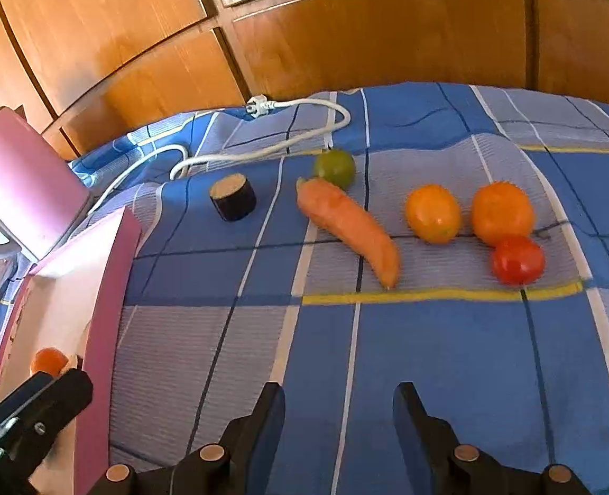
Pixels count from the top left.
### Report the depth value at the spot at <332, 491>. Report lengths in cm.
10.6 cm.

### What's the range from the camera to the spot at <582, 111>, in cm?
25.1 cm.

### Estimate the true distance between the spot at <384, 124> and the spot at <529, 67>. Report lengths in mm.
243 mm.

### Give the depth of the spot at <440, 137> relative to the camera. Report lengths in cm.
25.7 cm.

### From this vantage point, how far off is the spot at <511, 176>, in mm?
202 mm.

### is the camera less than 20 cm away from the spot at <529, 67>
Nope.

